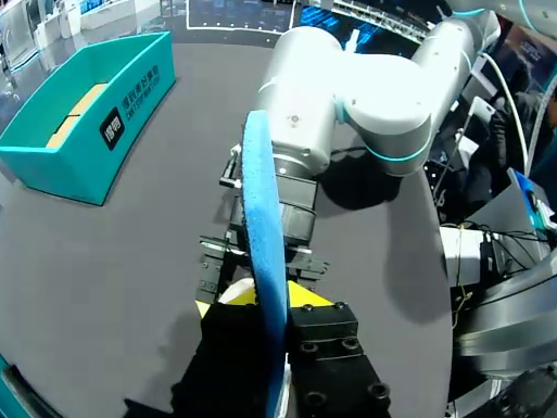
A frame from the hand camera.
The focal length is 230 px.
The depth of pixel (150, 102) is 384 millimeters.
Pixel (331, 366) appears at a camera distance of 62 millimeters.
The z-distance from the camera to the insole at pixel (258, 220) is 71 millimeters.
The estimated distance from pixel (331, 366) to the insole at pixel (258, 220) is 55 millimeters.
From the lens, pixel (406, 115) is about 182 millimeters away.
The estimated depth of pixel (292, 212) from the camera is 163 millimeters.
